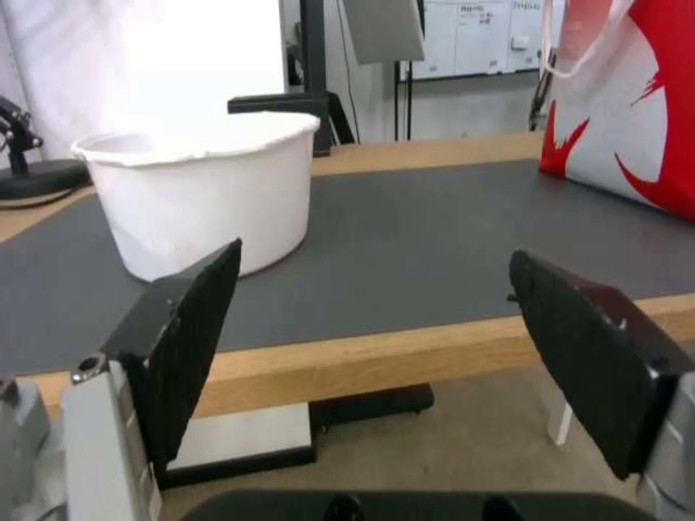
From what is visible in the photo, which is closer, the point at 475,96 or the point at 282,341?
the point at 282,341

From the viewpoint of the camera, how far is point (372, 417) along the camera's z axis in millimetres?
1259

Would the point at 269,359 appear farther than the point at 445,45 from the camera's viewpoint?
No

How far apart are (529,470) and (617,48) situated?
1.01 meters

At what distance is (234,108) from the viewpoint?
684 millimetres

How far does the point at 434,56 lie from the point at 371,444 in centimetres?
240.8

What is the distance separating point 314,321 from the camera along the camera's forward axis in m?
0.27

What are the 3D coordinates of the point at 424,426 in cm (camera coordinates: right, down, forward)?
(27.0, 43.0, 122.6)

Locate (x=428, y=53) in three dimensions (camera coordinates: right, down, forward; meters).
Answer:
(0.640, -1.229, 2.774)

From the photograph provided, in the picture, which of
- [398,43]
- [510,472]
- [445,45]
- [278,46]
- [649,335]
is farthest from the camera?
[445,45]

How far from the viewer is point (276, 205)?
0.32m

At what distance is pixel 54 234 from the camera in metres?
0.43

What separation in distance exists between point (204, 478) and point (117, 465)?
1231 millimetres

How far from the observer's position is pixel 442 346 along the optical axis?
0.820 ft

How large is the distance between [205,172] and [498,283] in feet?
0.82

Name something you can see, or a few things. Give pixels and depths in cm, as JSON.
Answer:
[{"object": "bag", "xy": [637, 122], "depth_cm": 37.9}, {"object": "bowl", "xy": [202, 187], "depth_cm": 27.4}]

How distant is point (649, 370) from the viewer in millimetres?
72

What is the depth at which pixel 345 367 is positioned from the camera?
244 millimetres
